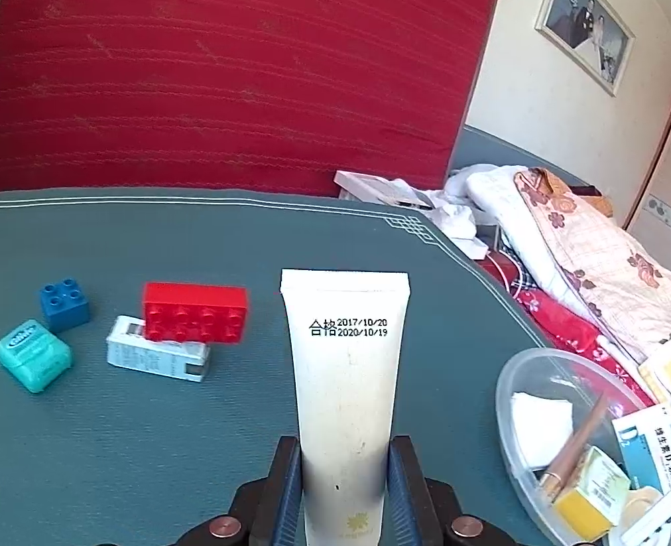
What distance separates the teal table at (x=16, y=533) from the camera?
a. 0.071 meters
b. 0.120 meters
b. 0.120 meters
What distance separates pixel (x=496, y=91) from the camera?
a. 1.917 meters
b. 2.968 meters
a. 1.917 meters
What distance separates the cream tube at (x=345, y=393) from the camera?
a. 0.050 meters
b. 0.093 meters
b. 0.093 meters
What distance separates pixel (x=487, y=195) from the camera?
a. 1.539 meters
b. 2.402 meters
a. 1.539 meters
